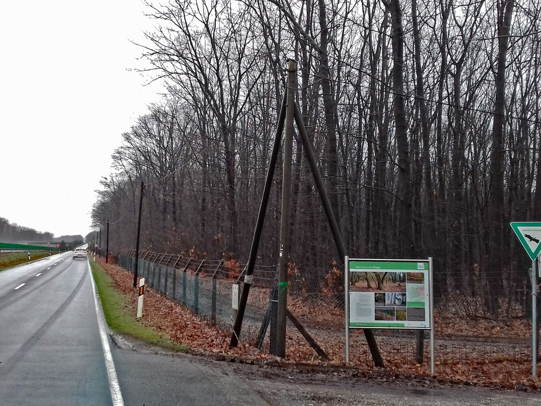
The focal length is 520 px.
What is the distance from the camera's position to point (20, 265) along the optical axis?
49.9m

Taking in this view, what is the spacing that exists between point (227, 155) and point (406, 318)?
63.2 feet

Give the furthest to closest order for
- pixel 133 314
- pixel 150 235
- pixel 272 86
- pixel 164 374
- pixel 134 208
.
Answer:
pixel 134 208, pixel 150 235, pixel 272 86, pixel 133 314, pixel 164 374

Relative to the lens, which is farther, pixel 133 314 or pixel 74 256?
pixel 74 256

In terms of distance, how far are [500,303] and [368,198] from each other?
8.44 m

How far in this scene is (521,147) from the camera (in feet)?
65.7

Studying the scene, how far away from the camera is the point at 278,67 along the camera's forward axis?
23.7m

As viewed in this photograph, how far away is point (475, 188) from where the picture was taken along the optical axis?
71.1ft

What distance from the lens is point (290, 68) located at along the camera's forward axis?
1119 centimetres

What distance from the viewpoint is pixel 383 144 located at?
72.8 feet

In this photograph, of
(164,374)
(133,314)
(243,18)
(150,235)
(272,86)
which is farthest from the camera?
(150,235)

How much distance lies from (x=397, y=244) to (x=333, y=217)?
9974 millimetres

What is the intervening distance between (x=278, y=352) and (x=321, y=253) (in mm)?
11865

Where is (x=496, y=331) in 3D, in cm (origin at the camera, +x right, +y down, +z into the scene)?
(649, 368, 1485)

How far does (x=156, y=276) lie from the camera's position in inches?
1039

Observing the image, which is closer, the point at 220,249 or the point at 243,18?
the point at 243,18

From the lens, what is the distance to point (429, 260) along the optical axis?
982 cm

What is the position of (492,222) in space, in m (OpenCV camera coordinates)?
(8.77, 0.77, 20.44)

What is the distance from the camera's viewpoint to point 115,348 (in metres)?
10.7

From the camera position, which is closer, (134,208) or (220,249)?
(220,249)

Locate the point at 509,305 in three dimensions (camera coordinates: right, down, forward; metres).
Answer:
(7.30, 3.15, 15.82)

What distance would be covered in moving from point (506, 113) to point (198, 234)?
67.7 feet

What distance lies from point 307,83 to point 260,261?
989cm
